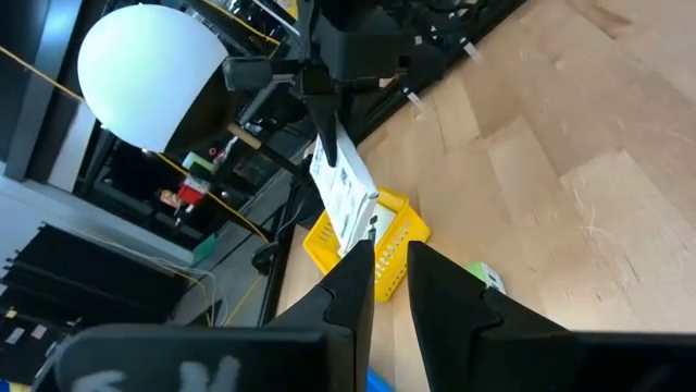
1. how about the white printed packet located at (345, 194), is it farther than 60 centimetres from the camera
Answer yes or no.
No.
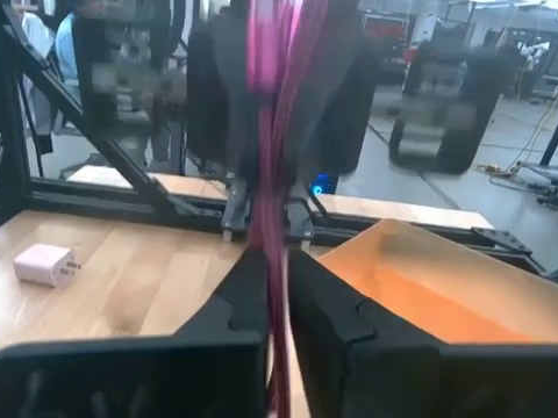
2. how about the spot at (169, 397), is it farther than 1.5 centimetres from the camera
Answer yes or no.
Yes.
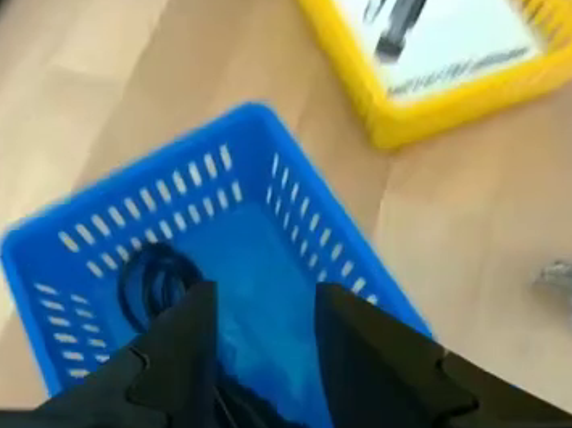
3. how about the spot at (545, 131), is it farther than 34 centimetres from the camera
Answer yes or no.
No.
